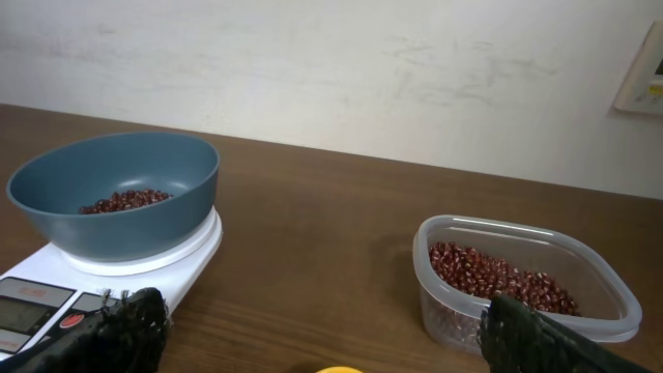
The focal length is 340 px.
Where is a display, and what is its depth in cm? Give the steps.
Pixel: (22, 314)
Edges: (18, 331), (24, 302)
Apparent size = √((24 - 18)² + (331 - 302)²) = 30 px
Real size ≈ 2.3 cm
Distance from the camera = focal length × real size / apparent size = 340 × 2.3 / 30 = 26.1 cm
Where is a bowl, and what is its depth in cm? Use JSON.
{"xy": [120, 162], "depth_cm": 37.4}
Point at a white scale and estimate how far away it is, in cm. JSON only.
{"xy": [54, 285], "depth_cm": 28.3}
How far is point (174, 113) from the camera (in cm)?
66.5
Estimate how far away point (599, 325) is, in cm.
22.5
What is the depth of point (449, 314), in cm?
25.7
